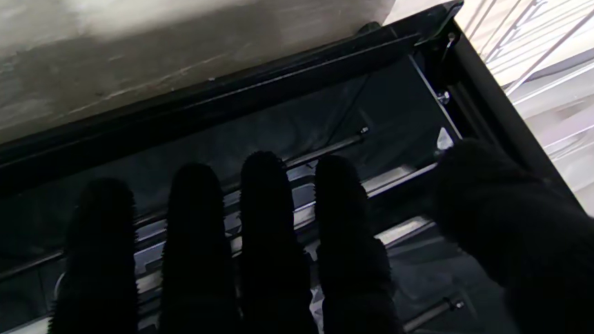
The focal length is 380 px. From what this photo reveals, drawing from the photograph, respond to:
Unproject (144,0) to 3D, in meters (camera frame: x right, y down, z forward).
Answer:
(-0.051, -0.056, 0.126)

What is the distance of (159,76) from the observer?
16.9cm

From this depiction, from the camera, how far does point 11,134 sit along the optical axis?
0.162m

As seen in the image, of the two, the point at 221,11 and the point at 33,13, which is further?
the point at 221,11

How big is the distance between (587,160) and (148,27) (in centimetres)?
59.1

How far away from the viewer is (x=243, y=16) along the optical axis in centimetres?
15.4

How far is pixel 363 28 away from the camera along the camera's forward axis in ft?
0.658

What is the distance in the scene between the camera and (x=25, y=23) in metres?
0.115

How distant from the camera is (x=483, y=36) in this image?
0.284m

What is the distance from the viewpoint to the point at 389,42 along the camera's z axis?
159 millimetres

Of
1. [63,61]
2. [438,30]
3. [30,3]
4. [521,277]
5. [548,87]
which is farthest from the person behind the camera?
[548,87]

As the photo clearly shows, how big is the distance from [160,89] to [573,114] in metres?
0.578

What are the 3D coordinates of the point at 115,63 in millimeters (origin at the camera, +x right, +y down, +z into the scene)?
(-71, -41, 148)

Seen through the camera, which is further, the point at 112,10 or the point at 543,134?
the point at 543,134

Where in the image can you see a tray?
[394,179]

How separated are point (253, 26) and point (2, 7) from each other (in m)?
0.088

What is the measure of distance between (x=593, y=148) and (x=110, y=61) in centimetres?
61.3

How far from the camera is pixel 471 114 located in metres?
0.158
